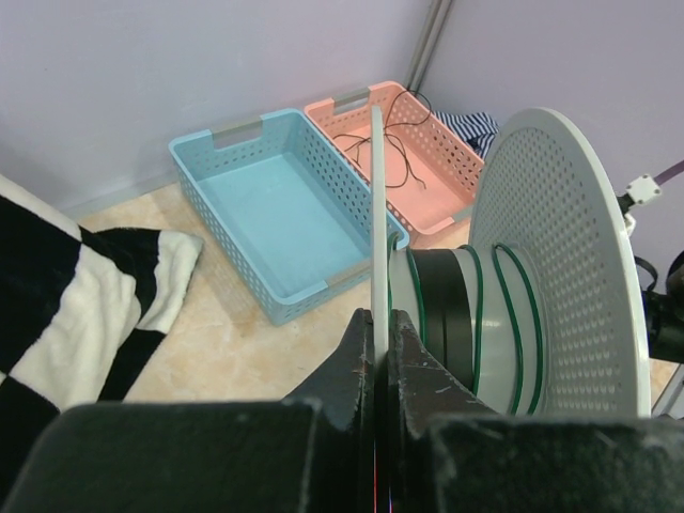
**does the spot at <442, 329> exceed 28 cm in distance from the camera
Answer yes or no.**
no

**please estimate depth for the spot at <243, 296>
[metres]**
0.624

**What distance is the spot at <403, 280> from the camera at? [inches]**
6.6

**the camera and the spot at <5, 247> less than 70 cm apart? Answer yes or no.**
yes

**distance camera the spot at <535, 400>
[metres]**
0.149

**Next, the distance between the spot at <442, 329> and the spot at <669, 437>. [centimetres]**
12.8

